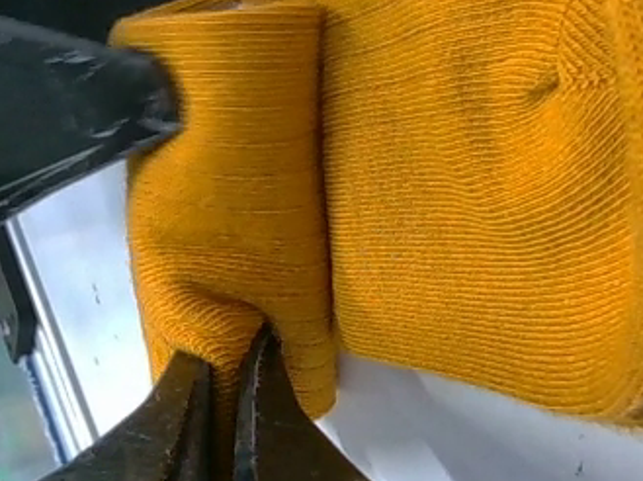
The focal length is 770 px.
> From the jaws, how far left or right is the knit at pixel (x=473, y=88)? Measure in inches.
right: 1.3
